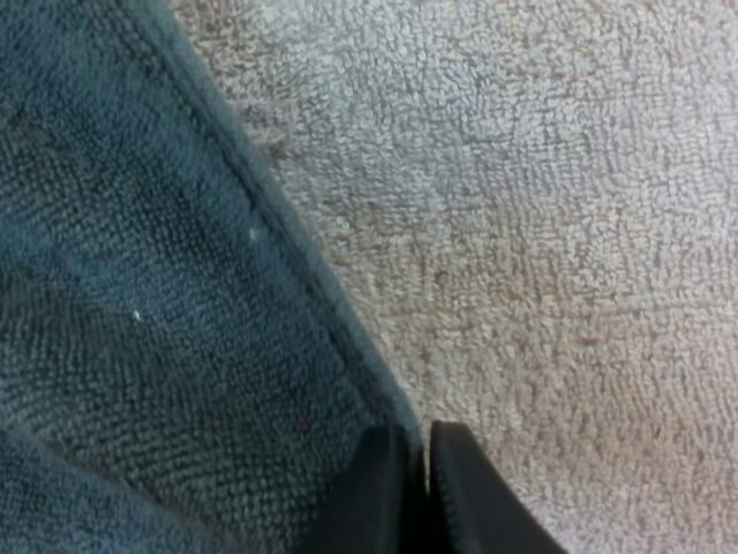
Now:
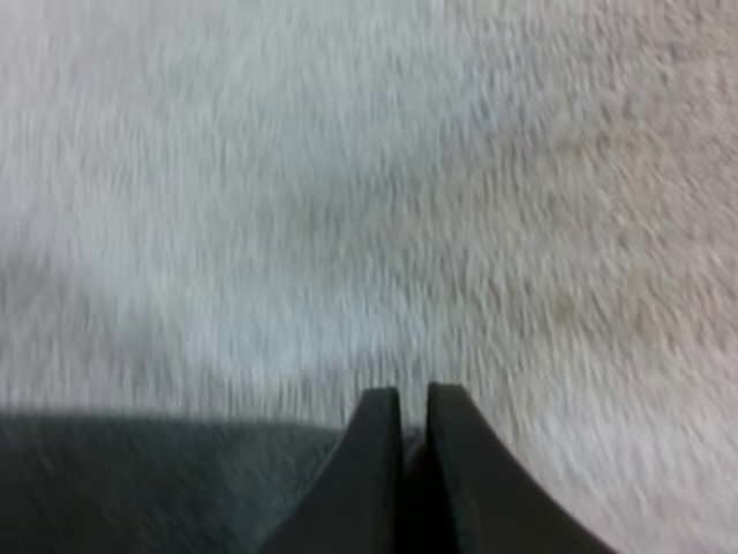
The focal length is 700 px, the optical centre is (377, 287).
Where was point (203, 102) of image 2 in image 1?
out of view
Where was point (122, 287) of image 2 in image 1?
out of view
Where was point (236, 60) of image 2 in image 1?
out of view
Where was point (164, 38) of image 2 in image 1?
out of view
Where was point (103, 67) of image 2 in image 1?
out of view
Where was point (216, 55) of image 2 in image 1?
out of view
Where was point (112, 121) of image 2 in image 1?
out of view
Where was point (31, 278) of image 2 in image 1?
out of view
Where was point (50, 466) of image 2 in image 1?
out of view
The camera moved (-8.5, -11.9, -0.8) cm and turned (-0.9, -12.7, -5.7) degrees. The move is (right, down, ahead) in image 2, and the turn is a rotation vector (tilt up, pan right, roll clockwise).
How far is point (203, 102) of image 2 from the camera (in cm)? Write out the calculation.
In image 1: out of view, so can't triangulate
Estimated depth ≈ 18.9 cm
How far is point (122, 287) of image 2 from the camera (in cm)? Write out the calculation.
In image 1: out of view, so can't triangulate
Estimated depth ≈ 20.1 cm
